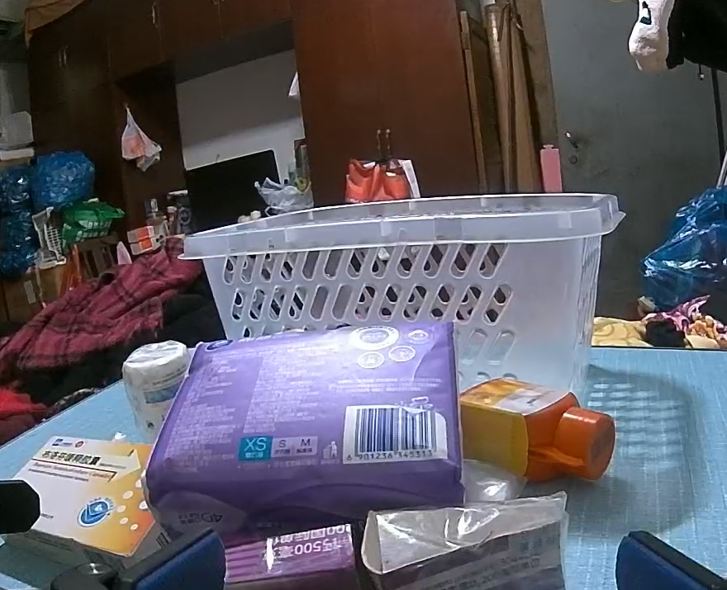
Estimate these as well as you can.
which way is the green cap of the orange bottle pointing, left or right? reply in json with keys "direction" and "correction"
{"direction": "right", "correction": "the cap is orange, not green"}

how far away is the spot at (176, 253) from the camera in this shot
1.61 m

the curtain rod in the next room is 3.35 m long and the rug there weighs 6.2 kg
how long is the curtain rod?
3.35 m

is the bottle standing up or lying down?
it's lying down on its side.

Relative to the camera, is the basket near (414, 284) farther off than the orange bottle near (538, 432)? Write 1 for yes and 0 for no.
1

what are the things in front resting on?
they're on a table with a light blue covering.

